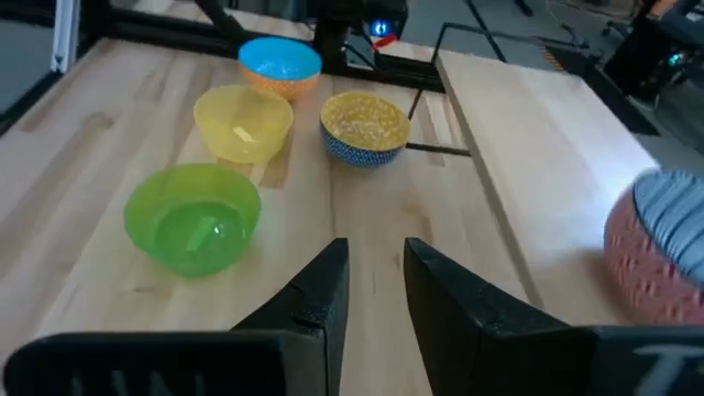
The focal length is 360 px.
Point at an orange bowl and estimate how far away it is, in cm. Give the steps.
Position in the image: (289, 88)
Opposite edges: (248, 80), (312, 88)
Size in the image = √((312 - 248)² + (88 - 80)²) = 64 px
Physical size ≈ 8.9 cm
Distance = focal length × physical size / size in the image = 360 × 8.9 / 64 = 50.1 cm
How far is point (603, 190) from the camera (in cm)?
29.7
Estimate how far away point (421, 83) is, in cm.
63.8
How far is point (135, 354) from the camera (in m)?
0.034
